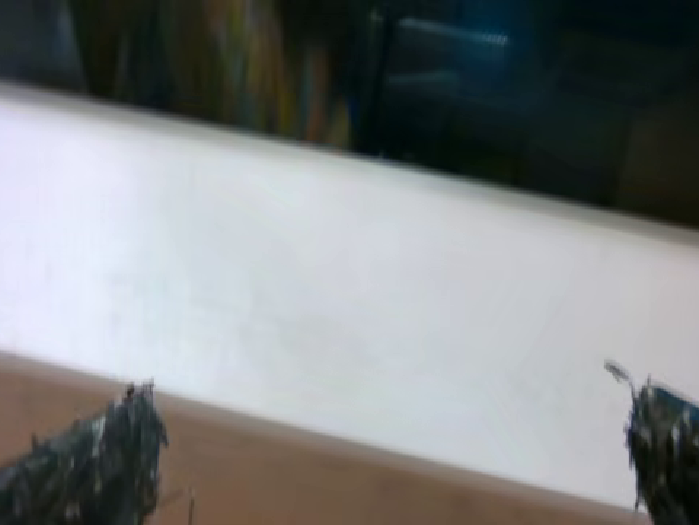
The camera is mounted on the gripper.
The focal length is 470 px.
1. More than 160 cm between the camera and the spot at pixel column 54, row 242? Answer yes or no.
no
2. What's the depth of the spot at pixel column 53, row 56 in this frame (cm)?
68.3 cm
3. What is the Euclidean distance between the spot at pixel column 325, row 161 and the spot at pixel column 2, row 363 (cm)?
52.5 cm
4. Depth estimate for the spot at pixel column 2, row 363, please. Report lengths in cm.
68.3 cm
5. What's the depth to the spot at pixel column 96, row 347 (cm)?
69.7 cm
